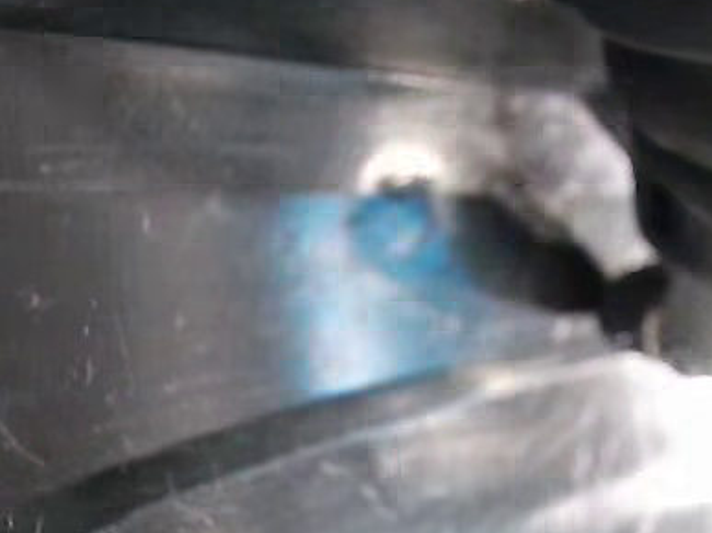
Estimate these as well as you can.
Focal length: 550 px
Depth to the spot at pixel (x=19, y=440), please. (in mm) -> Around 90 millimeters.
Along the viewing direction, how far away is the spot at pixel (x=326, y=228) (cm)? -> Approximately 10.6 centimeters.
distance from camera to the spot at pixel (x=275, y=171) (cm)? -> 10.2 centimeters or so.
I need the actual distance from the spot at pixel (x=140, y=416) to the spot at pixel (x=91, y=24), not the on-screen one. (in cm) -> Around 6.1 centimeters.
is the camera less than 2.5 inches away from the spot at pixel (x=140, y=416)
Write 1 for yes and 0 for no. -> 0
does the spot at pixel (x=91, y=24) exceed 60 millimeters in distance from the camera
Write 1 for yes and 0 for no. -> 1
